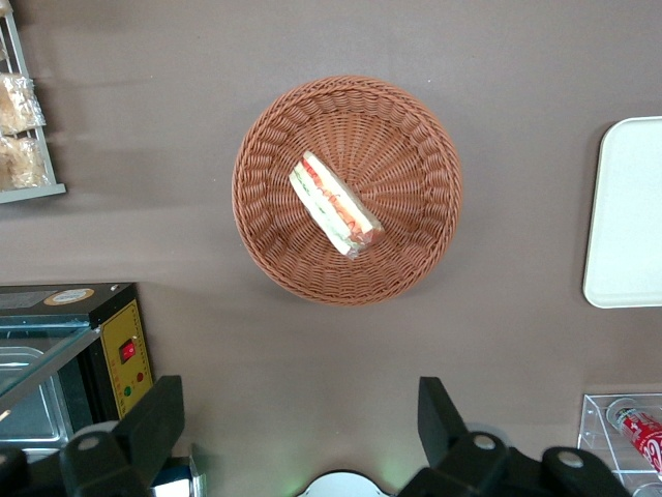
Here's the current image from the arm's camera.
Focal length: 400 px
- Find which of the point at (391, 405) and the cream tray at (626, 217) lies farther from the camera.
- the point at (391, 405)
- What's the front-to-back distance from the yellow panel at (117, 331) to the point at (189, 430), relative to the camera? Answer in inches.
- 5.0 in
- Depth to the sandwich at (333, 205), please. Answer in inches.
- 18.4 in
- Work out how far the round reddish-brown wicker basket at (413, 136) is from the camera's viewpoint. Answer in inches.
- 20.3 in
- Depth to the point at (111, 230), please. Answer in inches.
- 23.4 in
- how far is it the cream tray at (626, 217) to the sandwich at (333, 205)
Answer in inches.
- 16.5 in
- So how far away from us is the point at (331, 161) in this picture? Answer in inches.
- 21.0 in
